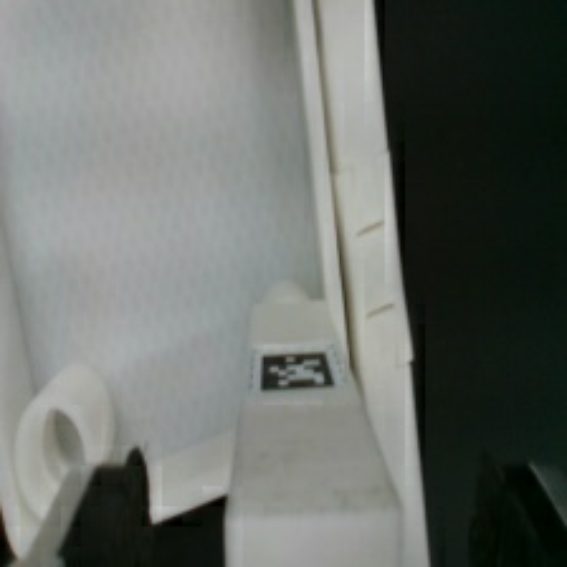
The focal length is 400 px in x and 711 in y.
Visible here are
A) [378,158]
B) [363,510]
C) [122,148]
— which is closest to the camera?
[363,510]

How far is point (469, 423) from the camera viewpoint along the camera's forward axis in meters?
0.205

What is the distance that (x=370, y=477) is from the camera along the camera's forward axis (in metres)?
0.077

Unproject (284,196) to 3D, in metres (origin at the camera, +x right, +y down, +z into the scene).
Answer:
(-0.001, -0.022, 0.187)

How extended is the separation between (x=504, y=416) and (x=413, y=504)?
0.212 ft

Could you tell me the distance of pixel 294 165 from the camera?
0.185 m

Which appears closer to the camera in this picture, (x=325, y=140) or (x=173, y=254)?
(x=325, y=140)

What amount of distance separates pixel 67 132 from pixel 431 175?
168mm

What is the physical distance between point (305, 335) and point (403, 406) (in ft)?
0.200

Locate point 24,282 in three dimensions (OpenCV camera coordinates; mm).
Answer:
(-122, 1, 186)

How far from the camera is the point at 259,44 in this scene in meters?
0.179

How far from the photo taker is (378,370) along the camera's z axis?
6.68 inches

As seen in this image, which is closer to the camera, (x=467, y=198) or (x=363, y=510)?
(x=363, y=510)

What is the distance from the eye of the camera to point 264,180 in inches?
7.31

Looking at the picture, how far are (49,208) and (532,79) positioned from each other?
0.227 meters

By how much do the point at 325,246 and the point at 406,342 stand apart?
4.1 centimetres

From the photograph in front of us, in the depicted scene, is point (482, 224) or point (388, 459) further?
point (482, 224)

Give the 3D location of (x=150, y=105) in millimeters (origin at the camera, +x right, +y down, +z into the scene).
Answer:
(-62, -44, 181)

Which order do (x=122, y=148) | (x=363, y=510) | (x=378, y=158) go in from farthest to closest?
(x=122, y=148) → (x=378, y=158) → (x=363, y=510)

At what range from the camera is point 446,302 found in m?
0.198

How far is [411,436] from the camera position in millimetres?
173

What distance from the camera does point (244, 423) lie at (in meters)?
0.094

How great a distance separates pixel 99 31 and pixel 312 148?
0.099 meters
